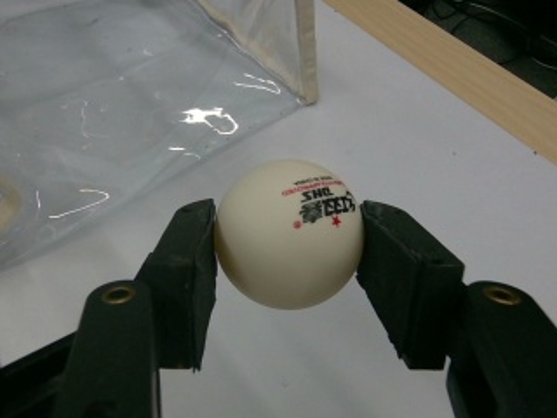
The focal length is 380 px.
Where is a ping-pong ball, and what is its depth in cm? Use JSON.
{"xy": [289, 220], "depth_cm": 7.7}
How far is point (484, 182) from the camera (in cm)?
24.2
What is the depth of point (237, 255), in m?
0.082
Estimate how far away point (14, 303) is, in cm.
18.5
